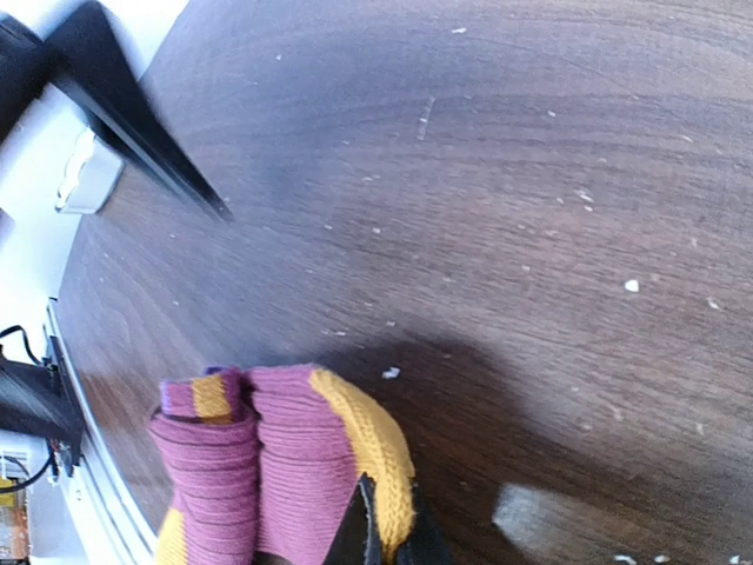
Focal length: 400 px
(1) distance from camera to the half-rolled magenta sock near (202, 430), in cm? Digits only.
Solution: 11.1
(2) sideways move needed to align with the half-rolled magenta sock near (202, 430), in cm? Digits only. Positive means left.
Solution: 5.8
